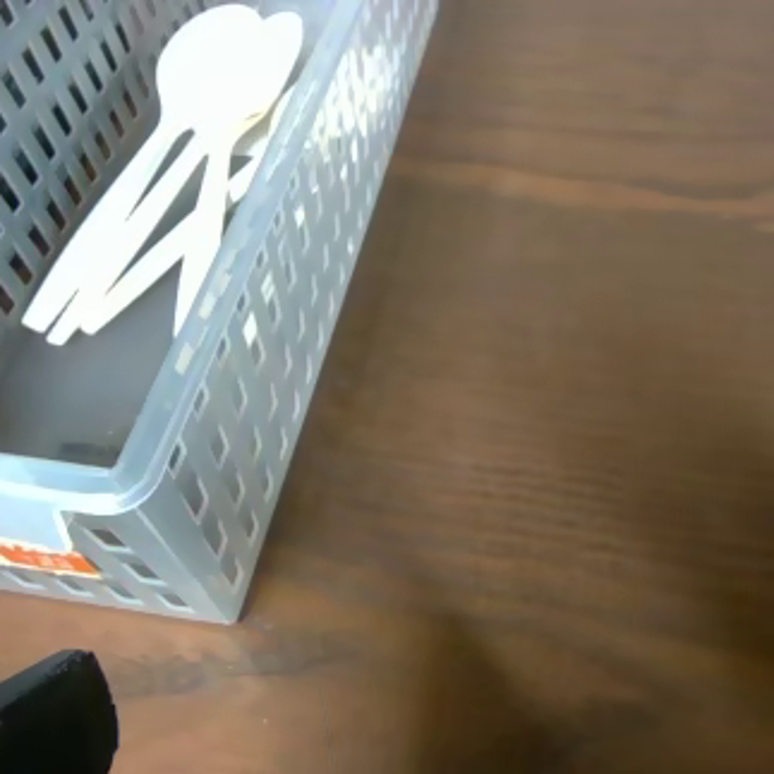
how should the end effector move to reach the white spoon at x=82, y=271, relative to itself
Give it in inches. Roughly is fine. Leave out the unit. Count right and down and forward as positive. -> [-5, 0, 8]
